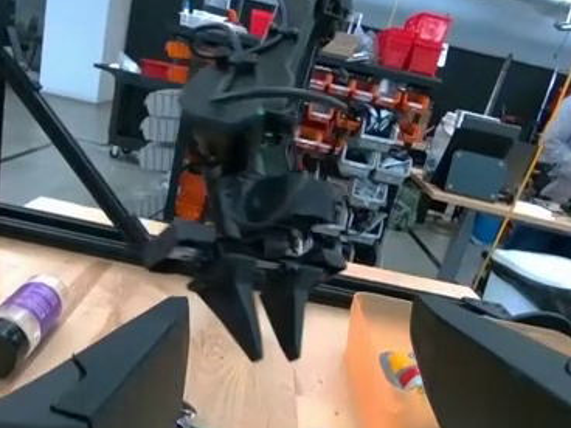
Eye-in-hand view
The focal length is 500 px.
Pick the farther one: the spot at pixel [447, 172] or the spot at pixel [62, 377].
The spot at pixel [447, 172].
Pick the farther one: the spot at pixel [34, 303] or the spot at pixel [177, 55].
The spot at pixel [177, 55].
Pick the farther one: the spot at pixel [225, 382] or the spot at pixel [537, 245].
The spot at pixel [537, 245].
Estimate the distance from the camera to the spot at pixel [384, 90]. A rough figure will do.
2.2 m.
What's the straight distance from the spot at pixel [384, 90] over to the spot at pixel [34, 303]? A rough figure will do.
2.0 m.
